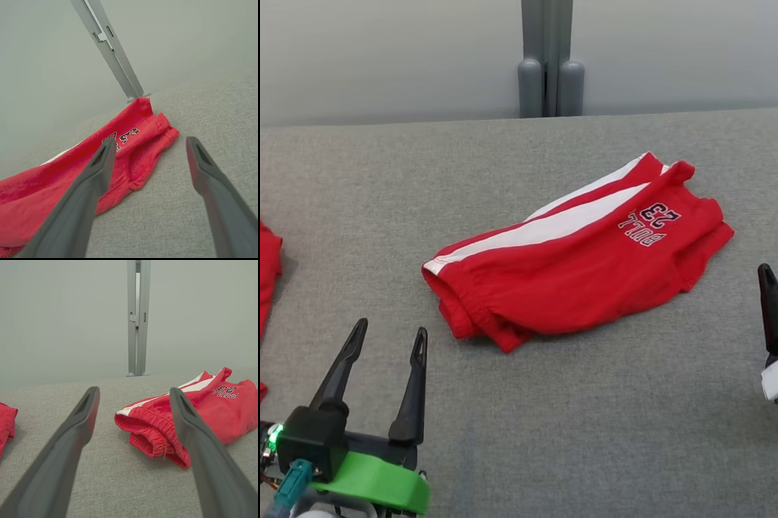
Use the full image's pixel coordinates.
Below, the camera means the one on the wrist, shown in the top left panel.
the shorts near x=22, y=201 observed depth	22.4 cm
